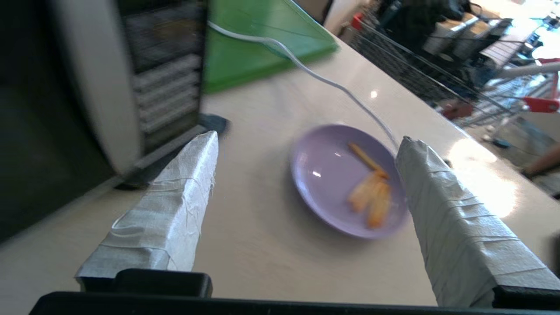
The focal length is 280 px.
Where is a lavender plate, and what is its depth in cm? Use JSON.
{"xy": [345, 180], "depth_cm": 45.6}
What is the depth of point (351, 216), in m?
0.42
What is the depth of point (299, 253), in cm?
35.9
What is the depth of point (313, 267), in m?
0.36
